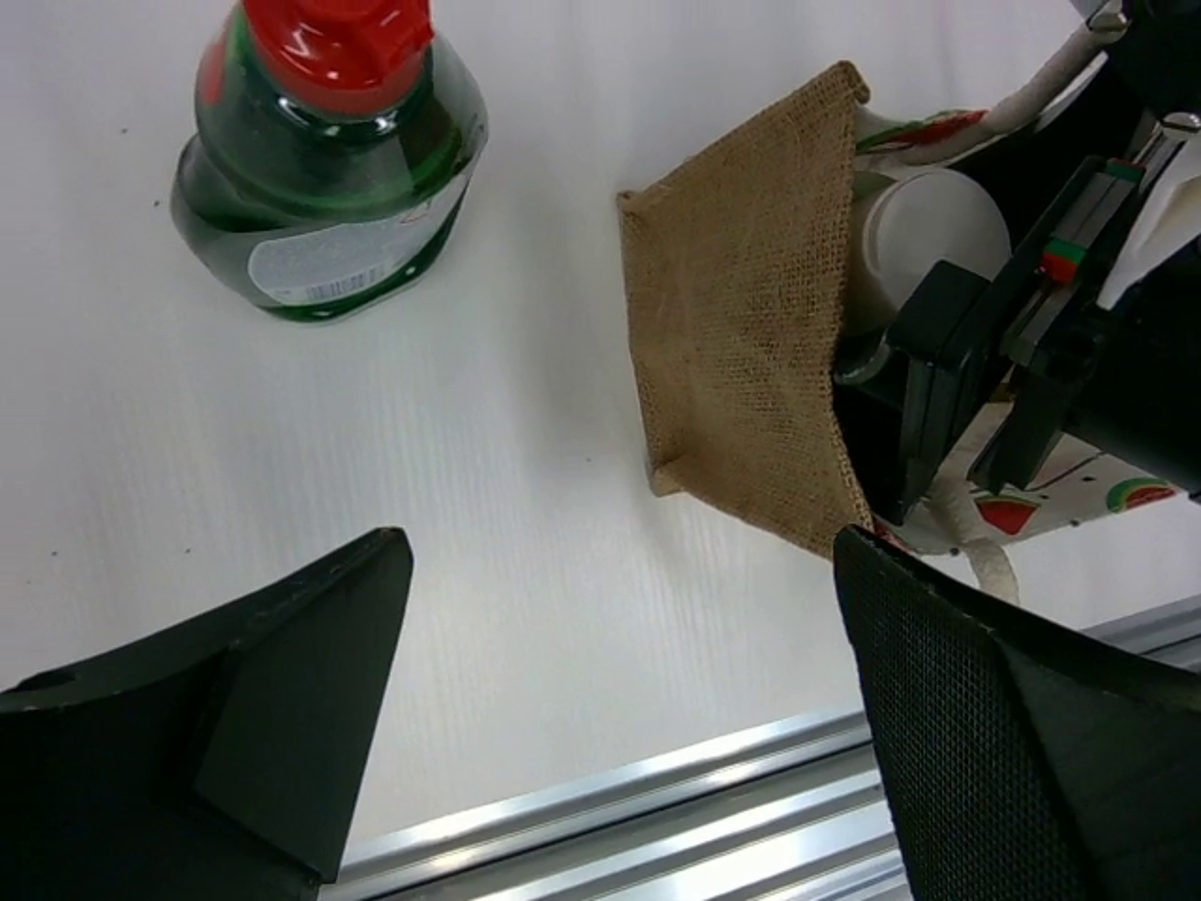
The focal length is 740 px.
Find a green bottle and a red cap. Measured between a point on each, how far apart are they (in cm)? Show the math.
Green bottle: pixel (327, 164), depth: about 14.6 cm
Red cap: pixel (348, 57), depth: about 11.6 cm
Offset across the image: about 1.6 cm
Depth offset = 14.6 - 11.6 = 3.0 cm
Distance = sqrt(offset across the image^2 + depth offset^2) = sqrt(1.6^2 + 3.0^2) = 3.4 cm
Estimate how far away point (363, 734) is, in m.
0.13
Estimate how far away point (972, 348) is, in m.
0.15
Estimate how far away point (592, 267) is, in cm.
33.3
